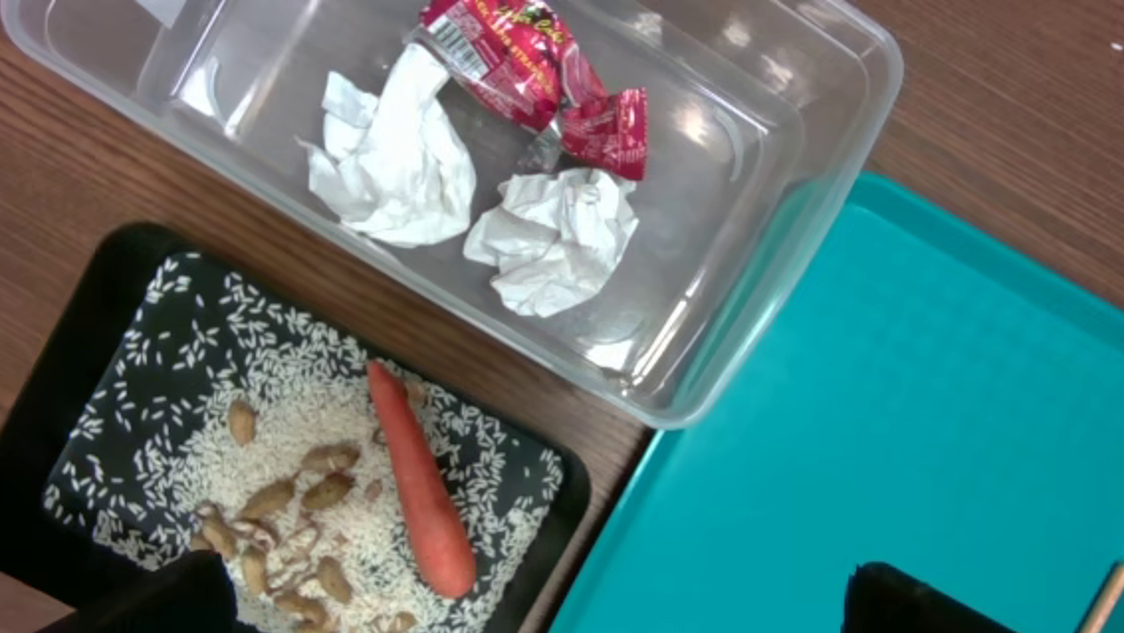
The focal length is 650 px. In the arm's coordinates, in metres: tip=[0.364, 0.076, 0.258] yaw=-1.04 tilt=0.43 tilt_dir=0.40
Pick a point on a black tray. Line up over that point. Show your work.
Black tray: at (38, 552)
Where the gripper would land: (512, 406)
Gap right in the image ≈ -0.255 m
Gap up in the image ≈ -0.080 m
Image right, in the arm's axes = (cos(yaw), sin(yaw)) = (cos(-1.04), sin(-1.04)) = (0.506, -0.862)
Image up, in the arm's axes = (-sin(yaw), cos(yaw)) = (0.862, 0.506)
Move = gap right × image right + gap up × image up = -0.255 × (0.506, -0.862) + (-0.080) × (0.862, 0.506) = (-0.198, 0.179) m
Target = tip + move = (0.364, 0.076) + (-0.198, 0.179) = (0.166, 0.255) m
Distance to move = √((-0.198)² + 0.179²) = 0.267 m
Already lined up (within 0.02 m)? 0.267 ≥ 0.02, so no
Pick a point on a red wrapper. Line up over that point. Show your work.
Red wrapper: at (502, 40)
Where the gripper would land: (512, 406)
Gap right in the image ≈ -0.006 m
Gap up in the image ≈ 0.185 m
Image right, in the arm's axes = (cos(yaw), sin(yaw)) = (cos(-1.04), sin(-1.04)) = (0.506, -0.862)
Image up, in the arm's axes = (-sin(yaw), cos(yaw)) = (0.862, 0.506)
Move = gap right × image right + gap up × image up = -0.006 × (0.506, -0.862) + 0.185 × (0.862, 0.506) = (0.156, 0.099) m
Target = tip + move = (0.364, 0.076) + (0.156, 0.099) = (0.520, 0.175) m
Distance to move = √(0.156² + 0.099²) = 0.185 m
Already lined up (within 0.02 m)? 0.185 ≥ 0.02, so no
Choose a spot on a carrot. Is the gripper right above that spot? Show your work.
Carrot: at (435, 528)
Where the gripper would land: (512, 406)
Gap right in the image ≈ -0.040 m
Gap up in the image ≈ -0.060 m
Image right, in the arm's axes = (cos(yaw), sin(yaw)) = (cos(-1.04), sin(-1.04)) = (0.506, -0.862)
Image up, in the arm's axes = (-sin(yaw), cos(yaw)) = (0.862, 0.506)
Move = gap right × image right + gap up × image up = -0.040 × (0.506, -0.862) + (-0.060) × (0.862, 0.506) = (-0.072, 0.004) m
Target = tip + move = (0.364, 0.076) + (-0.072, 0.004) = (0.292, 0.080) m
Distance to move = √((-0.072)² + 0.004²) = 0.072 m
Lined up (within 0.02 m)? 0.072 ≥ 0.02, so no
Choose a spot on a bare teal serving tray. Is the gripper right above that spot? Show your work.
Bare teal serving tray: at (932, 437)
Where the gripper would land: (512, 406)
Gap right in the image ≈ 0.241 m
Gap up in the image ≈ -0.018 m
Image right, in the arm's axes = (cos(yaw), sin(yaw)) = (cos(-1.04), sin(-1.04)) = (0.506, -0.862)
Image up, in the arm's axes = (-sin(yaw), cos(yaw)) = (0.862, 0.506)
Move = gap right × image right + gap up × image up = 0.241 × (0.506, -0.862) + (-0.018) × (0.862, 0.506) = (0.106, -0.217) m
Target = tip + move = (0.364, 0.076) + (0.106, -0.217) = (0.470, -0.141) m
Distance to move = √(0.106² + (-0.217)²) = 0.242 m
Lined up (within 0.02 m)? 0.242 ≥ 0.02, so no
